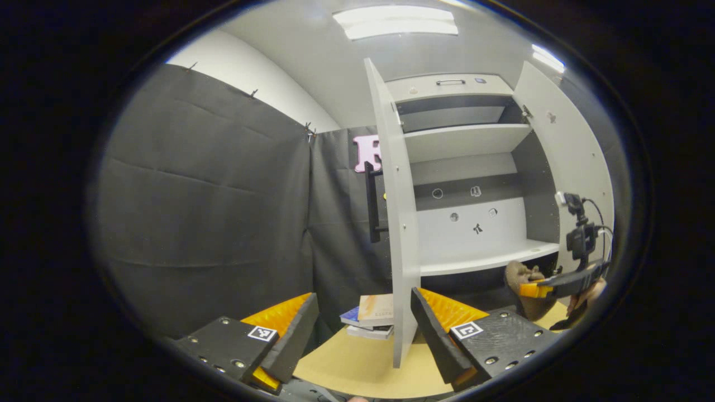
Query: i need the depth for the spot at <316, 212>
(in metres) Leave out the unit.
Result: 1.162
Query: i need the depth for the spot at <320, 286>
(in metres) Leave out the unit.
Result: 1.057
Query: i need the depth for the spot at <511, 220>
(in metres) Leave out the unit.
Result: 0.526
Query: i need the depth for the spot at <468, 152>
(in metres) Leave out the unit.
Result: 0.604
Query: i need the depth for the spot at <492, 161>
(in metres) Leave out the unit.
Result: 0.589
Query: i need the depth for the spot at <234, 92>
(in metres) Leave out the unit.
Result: 0.676
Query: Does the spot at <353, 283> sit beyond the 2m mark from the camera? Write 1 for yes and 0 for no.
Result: 0
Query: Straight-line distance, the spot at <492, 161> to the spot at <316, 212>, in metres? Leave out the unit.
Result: 1.067
